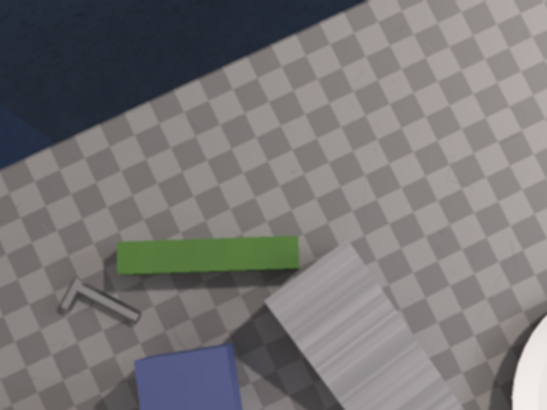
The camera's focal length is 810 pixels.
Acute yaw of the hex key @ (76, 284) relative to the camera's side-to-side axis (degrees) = 27
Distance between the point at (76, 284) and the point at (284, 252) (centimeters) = 12.3
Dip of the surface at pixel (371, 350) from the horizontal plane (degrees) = 20
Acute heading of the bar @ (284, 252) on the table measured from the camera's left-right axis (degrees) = 2
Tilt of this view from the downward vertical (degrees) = 8
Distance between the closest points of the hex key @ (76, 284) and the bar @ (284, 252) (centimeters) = 1.4
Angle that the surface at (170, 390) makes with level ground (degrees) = 0
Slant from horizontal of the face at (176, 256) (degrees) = 0
